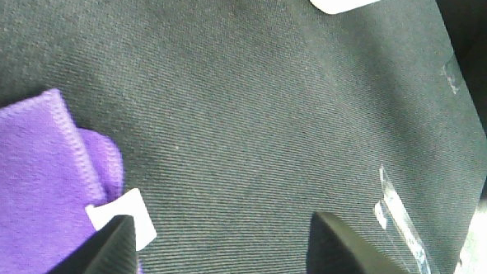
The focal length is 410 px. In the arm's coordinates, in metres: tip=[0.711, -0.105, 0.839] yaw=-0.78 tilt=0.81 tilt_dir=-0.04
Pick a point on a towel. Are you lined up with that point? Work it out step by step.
Towel: at (17, 204)
Going straight down, the gripper lands at: (87, 222)
Error right in the picture: about -0.034 m
Error up in the picture: about 0.009 m
Picture right, in the arm's axes = (cos(yaw), sin(yaw)) = (cos(-0.78), sin(-0.78)) = (0.711, -0.703)
Picture up, in the arm's axes = (-sin(yaw), cos(yaw)) = (0.703, 0.711)
Move = error right * picture right + error up * picture up = -0.034 * (0.711, -0.703) + 0.009 * (0.703, 0.711) = (-0.018, 0.030) m
Goal = tip + move = (0.711, -0.105) + (-0.018, 0.030) = (0.693, -0.075) m
Distance to move = sqrt((-0.018)^2 + 0.030^2) = 0.035 m
Lined up (within 0.02 m)? 0.035 >= 0.02, so no
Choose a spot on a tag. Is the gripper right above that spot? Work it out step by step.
Tag: at (142, 225)
Going straight down, the gripper lands at: (87, 222)
Error right in the picture: about 0.028 m
Error up in the picture: about -0.002 m
Picture right, in the arm's axes = (cos(yaw), sin(yaw)) = (cos(-0.78), sin(-0.78)) = (0.711, -0.703)
Picture up, in the arm's axes = (-sin(yaw), cos(yaw)) = (0.703, 0.711)
Move = error right * picture right + error up * picture up = 0.028 * (0.711, -0.703) + (-0.002) * (0.703, 0.711) = (0.019, -0.021) m
Goal = tip + move = (0.711, -0.105) + (0.019, -0.021) = (0.730, -0.126) m
Distance to move = sqrt(0.019^2 + (-0.021)^2) = 0.028 m
Lined up (within 0.02 m)? 0.028 >= 0.02, so no
